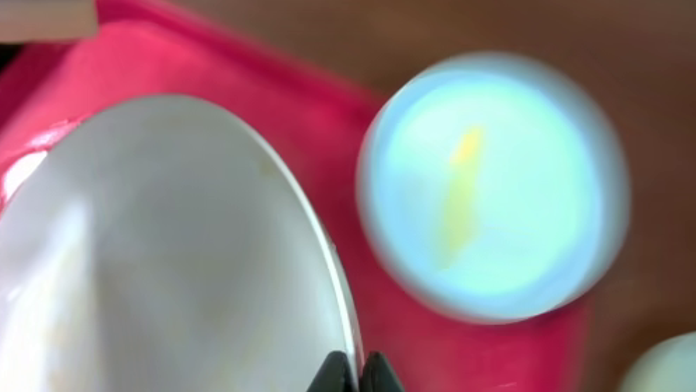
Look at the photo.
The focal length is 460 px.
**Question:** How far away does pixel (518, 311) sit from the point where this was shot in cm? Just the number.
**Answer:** 32

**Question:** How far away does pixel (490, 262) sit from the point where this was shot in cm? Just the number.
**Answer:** 33

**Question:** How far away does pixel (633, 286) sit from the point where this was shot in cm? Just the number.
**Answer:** 36

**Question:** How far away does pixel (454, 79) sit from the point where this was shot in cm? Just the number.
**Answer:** 36

